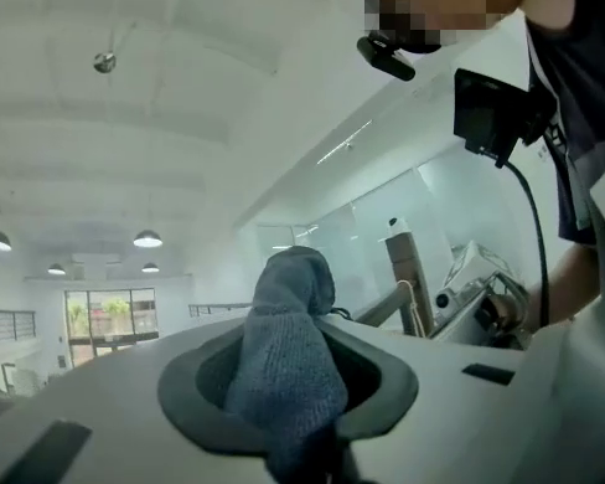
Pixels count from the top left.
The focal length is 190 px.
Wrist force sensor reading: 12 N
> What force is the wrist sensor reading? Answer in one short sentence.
The wrist force sensor reads 12 N.
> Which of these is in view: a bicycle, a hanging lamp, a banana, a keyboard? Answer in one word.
Lamp
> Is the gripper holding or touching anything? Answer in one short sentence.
Yes, it is touching a blue-grey knitted fabric item that looks like a sock or glove.
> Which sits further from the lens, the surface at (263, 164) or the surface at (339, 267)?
The surface at (339, 267)
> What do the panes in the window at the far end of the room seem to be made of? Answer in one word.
Glass
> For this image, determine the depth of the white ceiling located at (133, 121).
1.70 m
